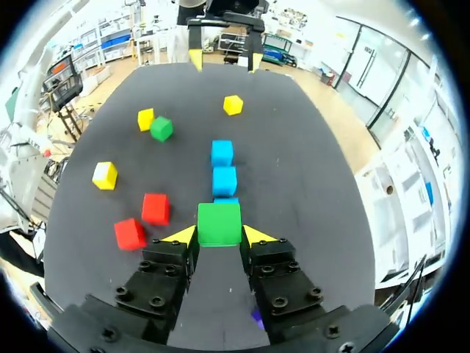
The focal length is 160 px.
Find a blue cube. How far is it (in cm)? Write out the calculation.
Position in the image: (224, 176)
Opposite edges: (224, 167), (224, 196)
Size in pixels = 196 - 167 = 29 px
True size ≈ 4.2 cm
Distance = focal length · true size / size in pixels = 160 · 4.2 / 29 = 23.2 cm
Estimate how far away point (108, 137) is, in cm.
25.9
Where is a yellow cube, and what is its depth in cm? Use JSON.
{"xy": [105, 176], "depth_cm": 18.1}
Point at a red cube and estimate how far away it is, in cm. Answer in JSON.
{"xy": [156, 209], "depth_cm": 17.2}
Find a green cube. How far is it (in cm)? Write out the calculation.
Position in the image: (219, 220)
Opposite edges: (197, 225), (241, 225)
Size in pixels = 241 - 197 = 44 px
True size ≈ 3.0 cm
Distance = focal length · true size / size in pixels = 160 · 3.0 / 44 = 10.9 cm
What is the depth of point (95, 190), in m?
0.20
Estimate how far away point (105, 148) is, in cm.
24.3
